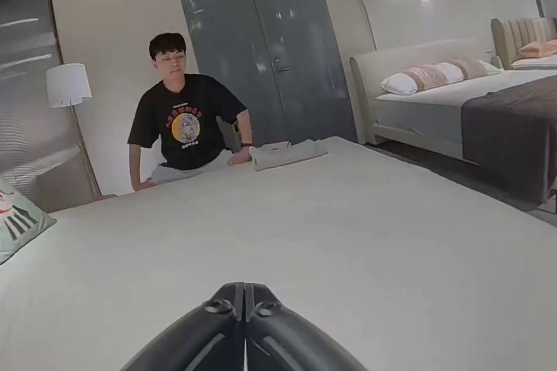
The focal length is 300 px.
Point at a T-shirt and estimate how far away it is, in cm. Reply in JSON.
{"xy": [183, 118], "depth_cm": 159.8}
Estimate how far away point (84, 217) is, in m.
1.194
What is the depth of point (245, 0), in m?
2.788
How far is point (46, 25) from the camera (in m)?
2.449
